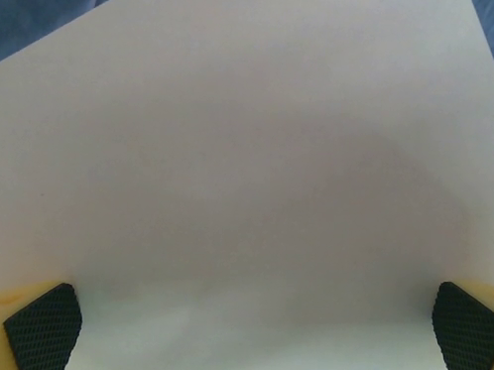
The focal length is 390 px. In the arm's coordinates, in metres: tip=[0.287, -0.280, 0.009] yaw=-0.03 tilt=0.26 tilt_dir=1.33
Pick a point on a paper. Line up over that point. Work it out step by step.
Paper: at (257, 153)
Going straight down, the gripper lands at: (254, 296)
Offset right in the image ≈ 0.002 m
Offset up in the image ≈ 0.035 m
Image right, in the arm's axes = (cos(yaw), sin(yaw)) = (cos(-0.03), sin(-0.03)) = (1.000, -0.030)
Image up, in the arm's axes = (-sin(yaw), cos(yaw)) = (0.030, 1.000)
Move = offset right * image right + offset up * image up = 0.002 * (1.000, -0.030) + 0.035 * (0.030, 1.000) = (0.003, 0.035) m
Target = tip + move = (0.287, -0.280) + (0.003, 0.035) = (0.290, -0.245) m
Length of the move = sqrt(0.003^2 + 0.035^2) = 0.035 m
Already lined up (within 0.02 m)? 0.035 >= 0.02, so no
